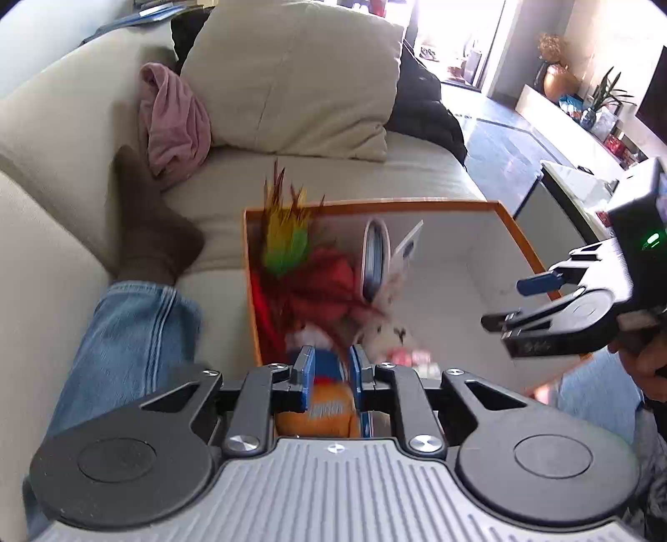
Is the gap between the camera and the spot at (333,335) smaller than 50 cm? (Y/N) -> Y.
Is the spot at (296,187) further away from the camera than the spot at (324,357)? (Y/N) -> Y.
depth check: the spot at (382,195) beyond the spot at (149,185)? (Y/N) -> Y.
